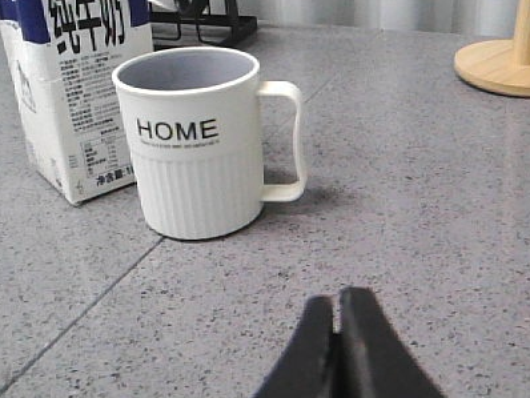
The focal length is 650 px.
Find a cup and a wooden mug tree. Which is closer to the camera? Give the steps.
Cup: pixel (189, 100), depth ~ 34.5 cm
Wooden mug tree: pixel (521, 67), depth ~ 61.7 cm
Comparison: 34.5 < 61.7
Closer to the camera: cup
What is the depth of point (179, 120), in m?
0.35
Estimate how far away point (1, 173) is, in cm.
48.1
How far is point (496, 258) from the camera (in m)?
0.37
